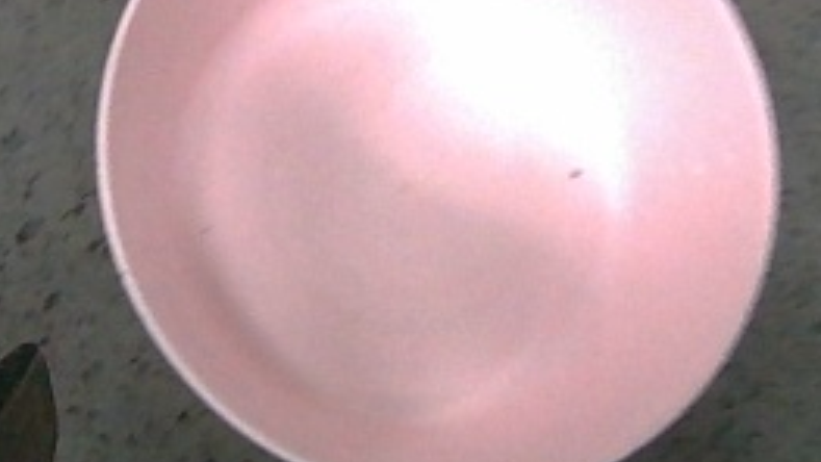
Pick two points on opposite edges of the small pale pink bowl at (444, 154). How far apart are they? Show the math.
True size ≈ 12.1 cm
Edges: (98, 162), (775, 162)
Apparent size = 775 - 98 = 677 px
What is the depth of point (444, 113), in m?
0.266
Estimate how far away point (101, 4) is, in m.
0.257
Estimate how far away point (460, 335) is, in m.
0.253
